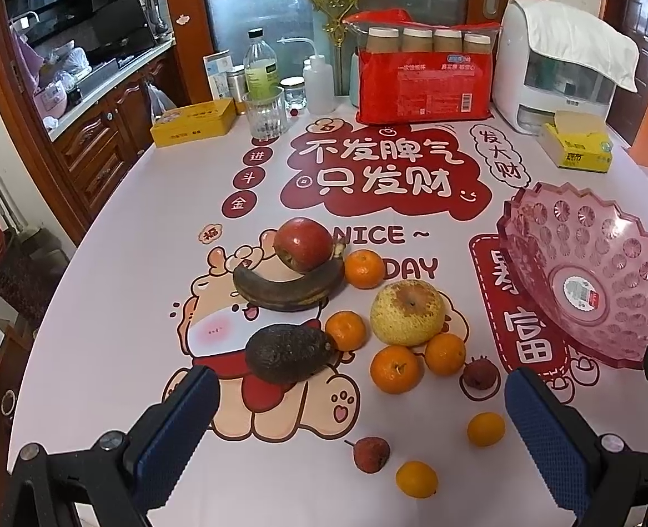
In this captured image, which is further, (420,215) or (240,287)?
(420,215)

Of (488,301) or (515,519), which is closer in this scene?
(515,519)

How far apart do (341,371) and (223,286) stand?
7.10 inches

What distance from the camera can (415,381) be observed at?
28.6 cm

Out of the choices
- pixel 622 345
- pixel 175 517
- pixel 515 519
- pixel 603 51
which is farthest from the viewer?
pixel 603 51

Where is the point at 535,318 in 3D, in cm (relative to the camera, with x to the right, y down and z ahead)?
(23.9, 6.2, 33.1)

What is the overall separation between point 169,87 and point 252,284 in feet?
6.738

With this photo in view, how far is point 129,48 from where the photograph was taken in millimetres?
1498

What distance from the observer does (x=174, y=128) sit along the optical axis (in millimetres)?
655

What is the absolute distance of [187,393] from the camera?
0.093 m

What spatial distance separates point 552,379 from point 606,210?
0.263 m

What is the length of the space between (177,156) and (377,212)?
44.4 cm

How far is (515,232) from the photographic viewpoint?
1.156 ft

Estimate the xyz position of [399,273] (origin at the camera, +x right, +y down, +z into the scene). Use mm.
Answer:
(88, 12, 392)

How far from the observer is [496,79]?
59.8 centimetres

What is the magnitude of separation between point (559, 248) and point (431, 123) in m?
0.378

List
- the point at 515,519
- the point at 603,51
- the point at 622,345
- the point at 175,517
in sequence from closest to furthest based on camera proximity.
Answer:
the point at 515,519, the point at 175,517, the point at 622,345, the point at 603,51

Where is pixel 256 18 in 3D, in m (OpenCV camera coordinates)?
(-0.173, -0.567, 0.635)

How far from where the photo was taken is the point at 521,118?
565mm

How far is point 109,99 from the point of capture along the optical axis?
1.296 metres

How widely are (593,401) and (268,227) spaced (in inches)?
18.07

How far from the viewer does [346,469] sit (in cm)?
26.0

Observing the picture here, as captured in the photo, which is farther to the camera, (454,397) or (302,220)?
(302,220)
